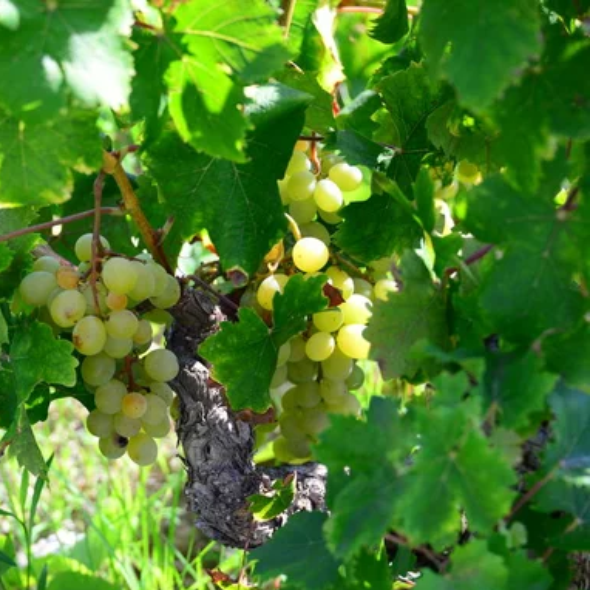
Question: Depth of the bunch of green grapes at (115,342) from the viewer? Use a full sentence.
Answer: The bunch of green grapes at (115,342) sits 41.4 inches from the camera.

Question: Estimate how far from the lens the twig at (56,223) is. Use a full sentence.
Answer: In this image, the depth of the twig at (56,223) is roughly 41.1 inches.

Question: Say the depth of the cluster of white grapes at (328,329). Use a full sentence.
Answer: From the lens, the cluster of white grapes at (328,329) is about 42.6 inches away.

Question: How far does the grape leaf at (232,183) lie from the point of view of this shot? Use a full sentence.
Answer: The range from the camera to the grape leaf at (232,183) is 40.7 inches.

